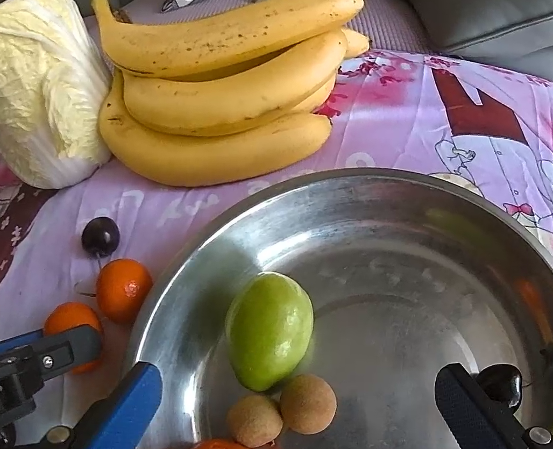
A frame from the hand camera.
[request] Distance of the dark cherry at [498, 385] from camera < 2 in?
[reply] no
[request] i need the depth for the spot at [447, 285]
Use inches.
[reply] 7 in
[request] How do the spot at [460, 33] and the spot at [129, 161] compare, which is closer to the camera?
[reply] the spot at [129, 161]
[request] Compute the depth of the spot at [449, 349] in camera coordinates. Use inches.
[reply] 6 in
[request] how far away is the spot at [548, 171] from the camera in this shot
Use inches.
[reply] 8 in
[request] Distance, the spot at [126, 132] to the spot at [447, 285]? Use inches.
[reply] 9 in
